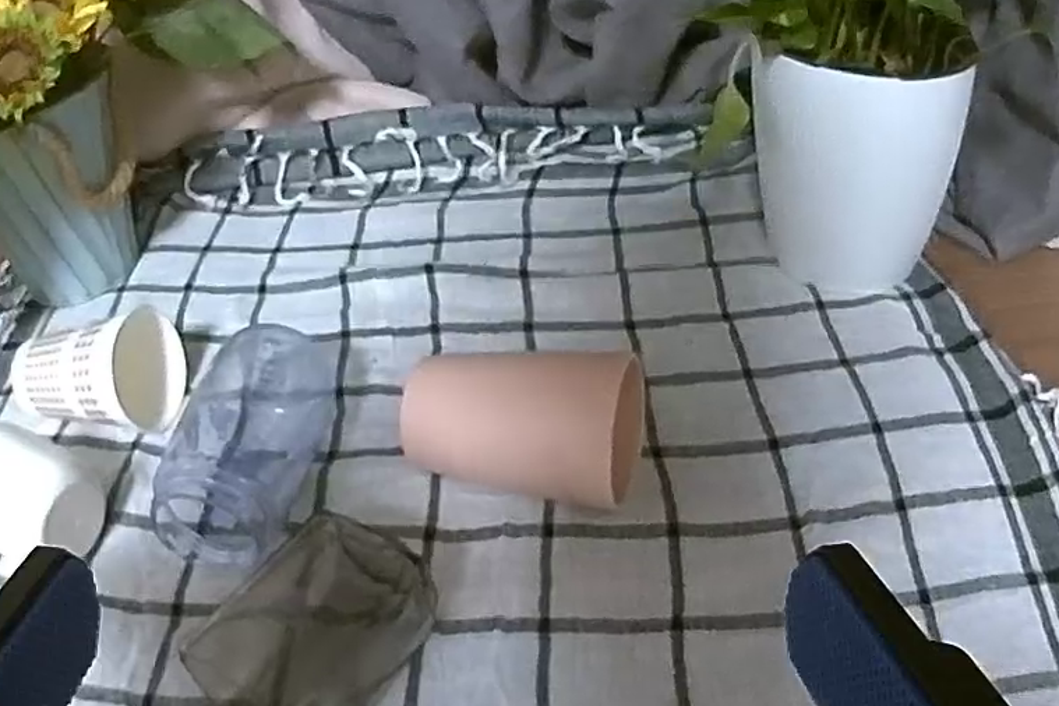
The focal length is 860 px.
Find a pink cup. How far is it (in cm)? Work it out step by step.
Pixel: (522, 447)
Opposite edges: (522, 353), (522, 497)
Size in pixels = 497 − 353 = 144 px
Physical size ≈ 6.7 cm
Distance = focal length × physical size / size in pixels = 860 × 6.7 / 144 = 40.0 cm
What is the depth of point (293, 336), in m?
0.540
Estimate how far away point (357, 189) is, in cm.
67.5
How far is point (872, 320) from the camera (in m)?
0.473
